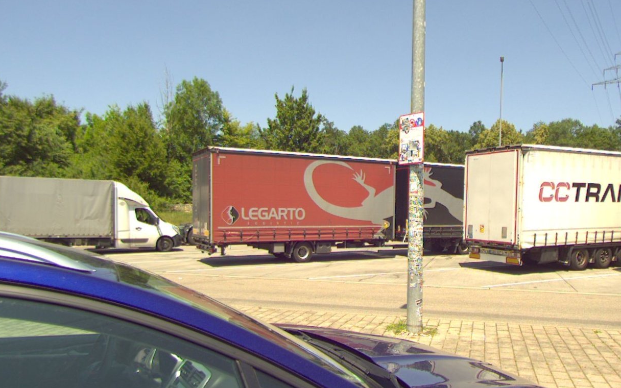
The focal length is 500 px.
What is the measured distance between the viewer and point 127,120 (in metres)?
38.9

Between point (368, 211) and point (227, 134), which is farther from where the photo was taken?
point (227, 134)

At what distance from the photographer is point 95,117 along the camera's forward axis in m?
46.5

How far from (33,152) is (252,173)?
2832 cm

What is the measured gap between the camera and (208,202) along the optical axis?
695 inches

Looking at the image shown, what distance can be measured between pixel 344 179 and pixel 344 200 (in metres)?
0.79

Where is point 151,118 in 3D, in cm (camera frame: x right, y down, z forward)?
(-1412, -642, 4711)

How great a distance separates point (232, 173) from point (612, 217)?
45.2 ft

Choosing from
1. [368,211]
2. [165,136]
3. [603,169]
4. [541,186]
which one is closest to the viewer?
[541,186]

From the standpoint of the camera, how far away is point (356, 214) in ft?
66.3

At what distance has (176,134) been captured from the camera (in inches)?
1661

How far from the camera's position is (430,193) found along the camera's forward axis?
21.9 meters

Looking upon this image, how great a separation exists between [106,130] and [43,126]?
452cm

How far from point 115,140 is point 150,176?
3572 millimetres

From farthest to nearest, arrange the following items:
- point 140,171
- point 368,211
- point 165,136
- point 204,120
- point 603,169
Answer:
point 165,136, point 204,120, point 140,171, point 368,211, point 603,169

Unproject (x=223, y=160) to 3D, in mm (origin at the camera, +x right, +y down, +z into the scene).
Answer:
(-2993, -1108, 17919)

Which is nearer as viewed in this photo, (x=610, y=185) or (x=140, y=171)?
(x=610, y=185)

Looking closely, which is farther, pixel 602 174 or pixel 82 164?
pixel 82 164

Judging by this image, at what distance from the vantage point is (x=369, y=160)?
20552 millimetres

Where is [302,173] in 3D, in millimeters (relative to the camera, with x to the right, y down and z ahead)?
(-268, -736, 19256)

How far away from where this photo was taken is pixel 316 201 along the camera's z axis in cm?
1950

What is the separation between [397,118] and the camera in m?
6.63

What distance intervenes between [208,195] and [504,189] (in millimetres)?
9894
